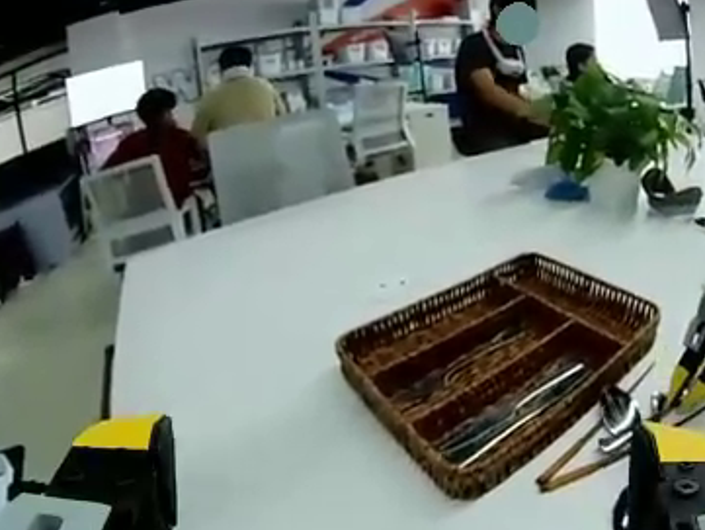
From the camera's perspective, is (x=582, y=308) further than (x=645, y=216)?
No

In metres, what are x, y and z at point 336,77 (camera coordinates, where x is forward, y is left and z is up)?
(5.144, 0.260, 2.499)

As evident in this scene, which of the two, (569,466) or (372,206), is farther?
(372,206)

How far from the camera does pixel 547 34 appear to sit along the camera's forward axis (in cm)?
501.2

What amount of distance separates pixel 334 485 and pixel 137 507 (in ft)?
1.11

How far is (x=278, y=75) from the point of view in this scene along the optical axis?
4931 millimetres

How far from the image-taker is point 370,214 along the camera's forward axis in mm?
1005

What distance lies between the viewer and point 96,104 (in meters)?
2.41

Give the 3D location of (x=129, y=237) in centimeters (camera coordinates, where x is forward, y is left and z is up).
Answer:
(197.3, 119.5, 11.5)

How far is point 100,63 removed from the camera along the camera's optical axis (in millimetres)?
4005

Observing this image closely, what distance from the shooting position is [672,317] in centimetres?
45.1

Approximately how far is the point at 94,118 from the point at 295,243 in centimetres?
252.5

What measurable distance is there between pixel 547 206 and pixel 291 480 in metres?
0.81

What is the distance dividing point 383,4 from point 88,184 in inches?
195.61

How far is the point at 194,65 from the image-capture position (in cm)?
452.4

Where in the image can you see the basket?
(541, 286)

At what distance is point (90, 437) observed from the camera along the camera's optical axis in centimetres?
8.7

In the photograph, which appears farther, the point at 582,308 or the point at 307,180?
the point at 307,180
